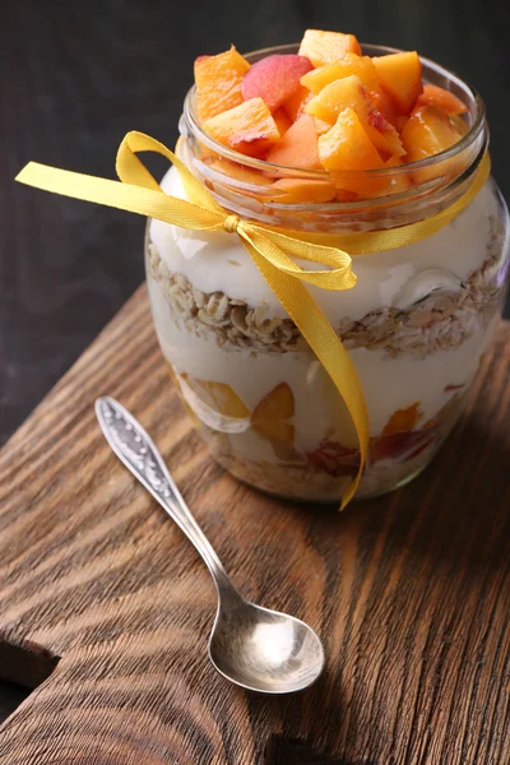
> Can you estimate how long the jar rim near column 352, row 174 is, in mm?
75
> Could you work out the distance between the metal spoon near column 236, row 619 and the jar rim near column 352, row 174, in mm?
117
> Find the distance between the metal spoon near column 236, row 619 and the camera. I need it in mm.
381
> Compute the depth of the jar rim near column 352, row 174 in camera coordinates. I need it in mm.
347
